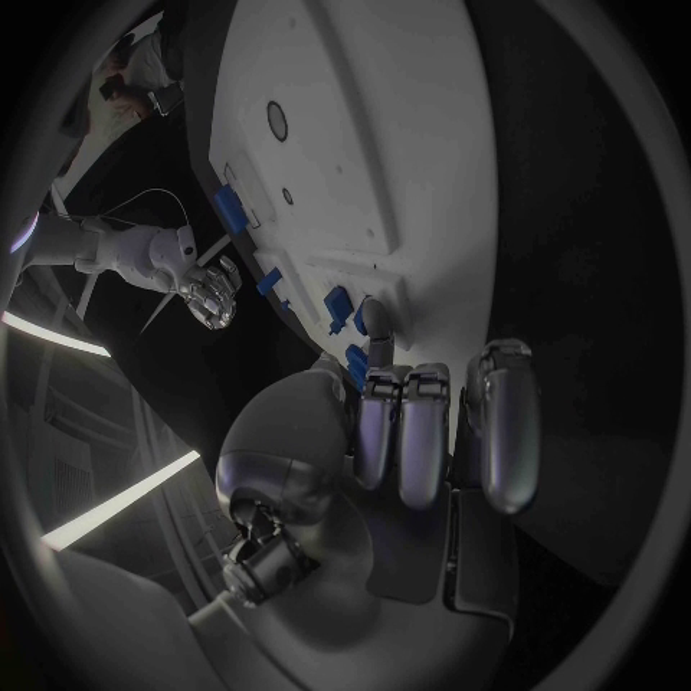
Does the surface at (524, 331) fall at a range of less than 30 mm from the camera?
no
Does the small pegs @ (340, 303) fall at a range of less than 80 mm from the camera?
no
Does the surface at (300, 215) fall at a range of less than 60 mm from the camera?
no
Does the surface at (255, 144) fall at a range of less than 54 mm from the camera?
no
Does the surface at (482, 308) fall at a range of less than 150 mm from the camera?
yes
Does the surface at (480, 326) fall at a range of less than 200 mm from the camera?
yes
